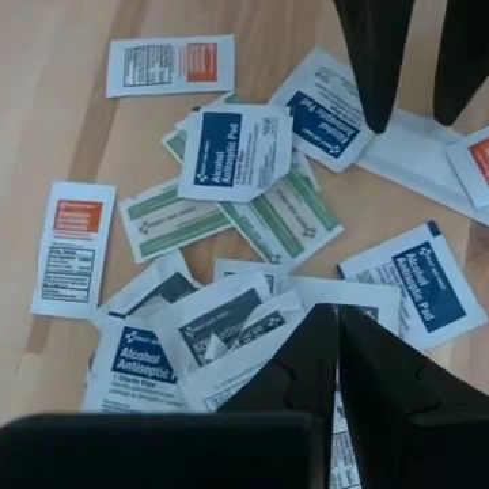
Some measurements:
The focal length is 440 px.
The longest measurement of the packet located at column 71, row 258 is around sixty-two millimetres.
